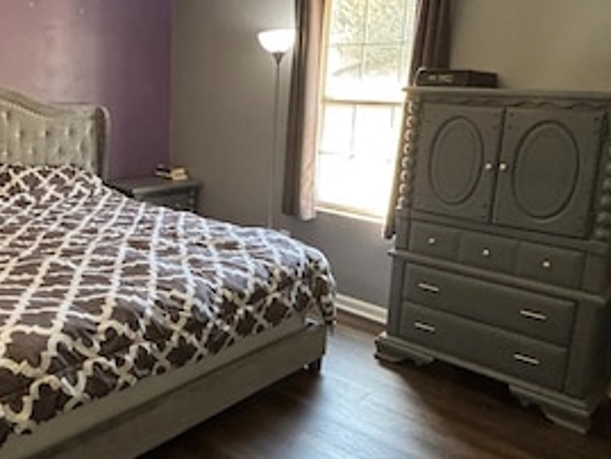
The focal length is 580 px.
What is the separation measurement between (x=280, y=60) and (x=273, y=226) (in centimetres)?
120

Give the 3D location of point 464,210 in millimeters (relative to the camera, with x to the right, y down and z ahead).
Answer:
(759, -112, 3119)

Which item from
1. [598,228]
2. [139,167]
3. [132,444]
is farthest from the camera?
[139,167]

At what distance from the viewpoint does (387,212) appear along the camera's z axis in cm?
384

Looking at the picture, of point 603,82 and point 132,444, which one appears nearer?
point 132,444

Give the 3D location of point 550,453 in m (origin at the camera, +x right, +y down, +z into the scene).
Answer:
(0.98, 0.92, 2.72)

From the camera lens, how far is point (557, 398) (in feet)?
9.70

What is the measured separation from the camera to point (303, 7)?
3.84 meters

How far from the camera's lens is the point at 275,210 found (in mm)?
4351

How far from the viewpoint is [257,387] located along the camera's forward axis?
2751 mm

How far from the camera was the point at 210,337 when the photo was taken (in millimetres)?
2363

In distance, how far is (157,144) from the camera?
4805mm

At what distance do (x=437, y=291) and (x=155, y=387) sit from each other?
1.64m

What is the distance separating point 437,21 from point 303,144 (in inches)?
45.1

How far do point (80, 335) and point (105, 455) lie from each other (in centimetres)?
49

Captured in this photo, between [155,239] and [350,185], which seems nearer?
[155,239]

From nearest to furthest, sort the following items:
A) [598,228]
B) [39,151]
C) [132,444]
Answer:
[132,444] → [598,228] → [39,151]

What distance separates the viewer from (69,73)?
3988 millimetres

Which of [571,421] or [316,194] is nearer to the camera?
[571,421]

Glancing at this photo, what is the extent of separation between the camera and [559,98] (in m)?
2.80

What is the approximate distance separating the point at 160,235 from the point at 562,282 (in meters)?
1.93

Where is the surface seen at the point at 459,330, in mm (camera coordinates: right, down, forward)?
(743, 500, 3192)

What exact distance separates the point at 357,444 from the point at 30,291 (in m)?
1.50
